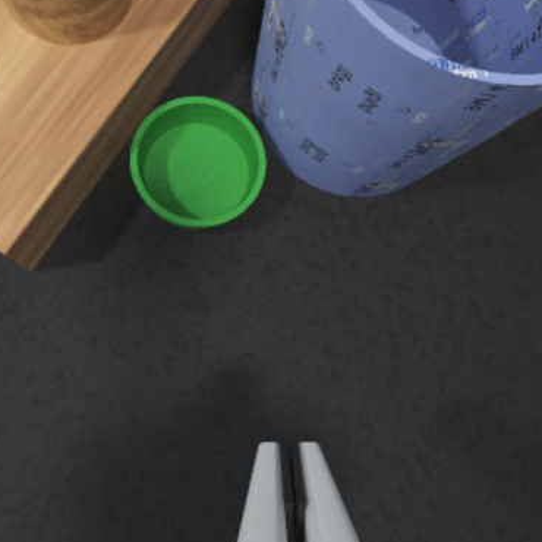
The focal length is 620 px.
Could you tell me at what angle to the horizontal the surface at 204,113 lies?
~82°
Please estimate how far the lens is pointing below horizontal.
~78°
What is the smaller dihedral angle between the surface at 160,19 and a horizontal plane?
~0°
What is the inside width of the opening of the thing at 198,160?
~5 cm
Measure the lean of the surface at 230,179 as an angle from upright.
~90°
